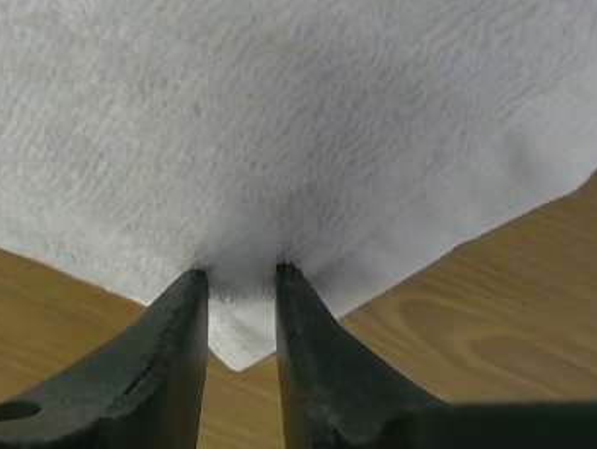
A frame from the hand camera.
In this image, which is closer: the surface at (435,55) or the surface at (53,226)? That's the surface at (435,55).
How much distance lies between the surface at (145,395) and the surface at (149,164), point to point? Approximately 2.0 inches.
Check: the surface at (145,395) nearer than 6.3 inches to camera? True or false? true
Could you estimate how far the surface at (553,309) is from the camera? 6.0 inches from the camera.
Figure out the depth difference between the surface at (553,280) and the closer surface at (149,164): It's 1.0 inches deeper.
